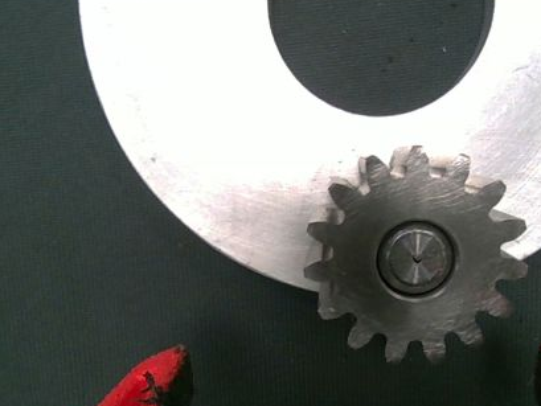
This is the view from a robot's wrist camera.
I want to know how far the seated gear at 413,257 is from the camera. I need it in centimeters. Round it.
~9cm
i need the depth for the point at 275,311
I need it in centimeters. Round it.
~13cm
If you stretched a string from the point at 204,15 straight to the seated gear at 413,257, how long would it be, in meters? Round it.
~0.07m
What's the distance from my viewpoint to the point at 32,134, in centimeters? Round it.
~14cm
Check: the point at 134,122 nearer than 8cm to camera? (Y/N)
N
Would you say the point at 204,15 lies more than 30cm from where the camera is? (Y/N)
N
